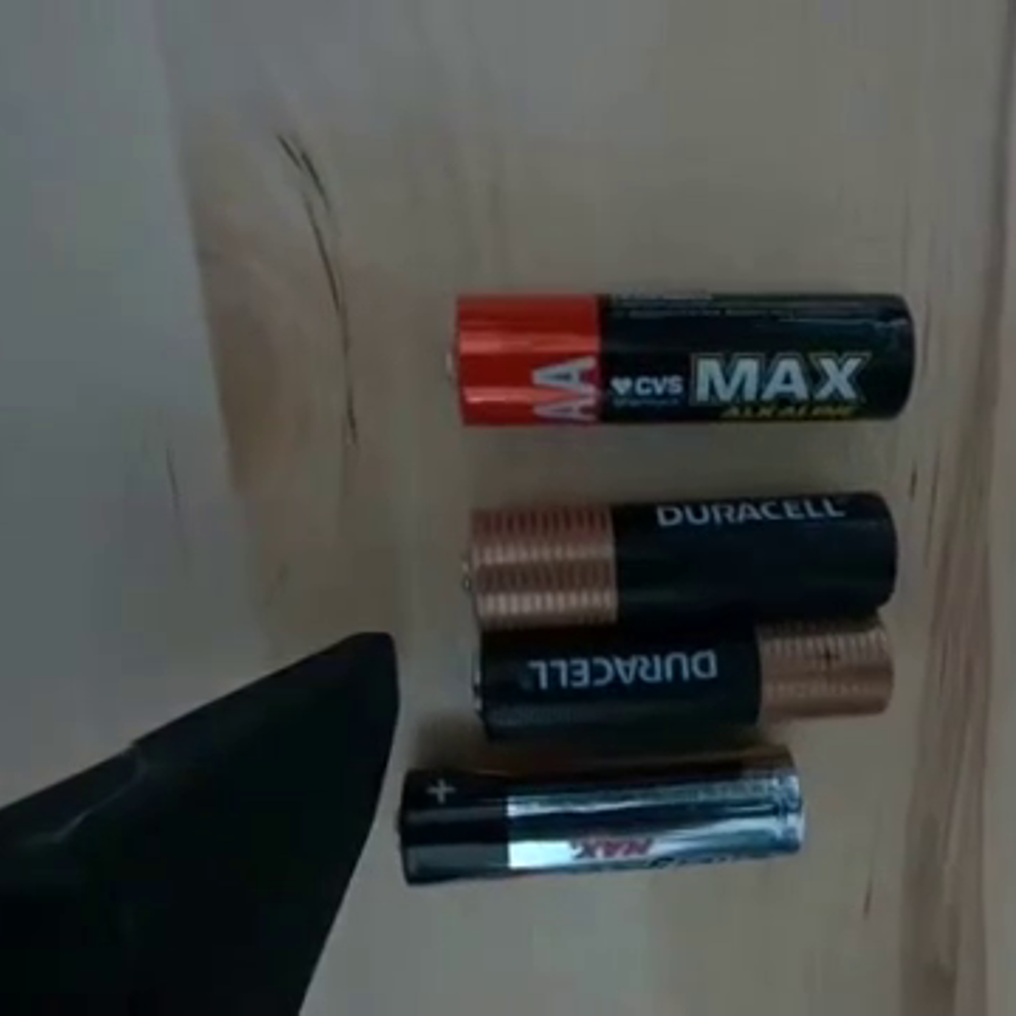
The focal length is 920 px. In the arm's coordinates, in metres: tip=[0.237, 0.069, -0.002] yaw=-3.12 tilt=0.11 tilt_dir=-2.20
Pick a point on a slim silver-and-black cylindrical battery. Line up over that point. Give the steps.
Slim silver-and-black cylindrical battery: pixel (658, 814)
Where the gripper would land: (714, 670)
Offset right in the picture: about -0.006 m
Offset up in the picture: about -0.019 m
Picture right, in the arm's axes = (cos(yaw), sin(yaw)) = (cos(-3.12), sin(-3.12)) = (-1.000, -0.022)
Picture up, in the arm's axes = (-sin(yaw), cos(yaw)) = (0.022, -1.000)
Move = offset right * picture right + offset up * picture up = -0.006 * (-1.000, -0.022) + (-0.019) * (0.022, -1.000) = (0.006, 0.019) m
Target = tip + move = (0.237, 0.069) + (0.006, 0.019) = (0.243, 0.088) m
Length of the move = sqrt(0.006^2 + 0.019^2) = 0.01992 m
Lined up before moving (within 0.02 m)? 0.01992 < 0.02, so yes
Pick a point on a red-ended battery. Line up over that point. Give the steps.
Red-ended battery: pixel (622, 357)
Where the gripper would land: (714, 670)
Offset right in the picture: about -0.011 m
Offset up in the picture: about 0.037 m
Picture right, in the arm's axes = (cos(yaw), sin(yaw)) = (cos(-3.12), sin(-3.12)) = (-1.000, -0.022)
Picture up, in the arm's axes = (-sin(yaw), cos(yaw)) = (0.022, -1.000)
Move = offset right * picture right + offset up * picture up = -0.011 * (-1.000, -0.022) + 0.037 * (0.022, -1.000) = (0.012, -0.037) m
Target = tip + move = (0.237, 0.069) + (0.012, -0.037) = (0.249, 0.032) m
Length of the move = sqrt(0.012^2 + (-0.037)^2) = 0.039 m
Lined up before moving (within 0.02 m)? 0.039 >= 0.02, so no
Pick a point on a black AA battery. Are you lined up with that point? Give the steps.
Black AA battery: pixel (766, 560)
Where the gripper would land: (714, 670)
Offset right in the picture: about 0.005 m
Offset up in the picture: about 0.014 m
Picture right, in the arm's axes = (cos(yaw), sin(yaw)) = (cos(-3.12), sin(-3.12)) = (-1.000, -0.022)
Picture up, in the arm's axes = (-sin(yaw), cos(yaw)) = (0.022, -1.000)
Move = offset right * picture right + offset up * picture up = 0.005 * (-1.000, -0.022) + 0.014 * (0.022, -1.000) = (-0.005, -0.014) m
Target = tip + move = (0.237, 0.069) + (-0.005, -0.014) = (0.232, 0.055) m
Length of the move = sqrt((-0.005)^2 + (-0.014)^2) = 0.015 m
Lined up (within 0.02 m)? 0.015 < 0.02, so yes
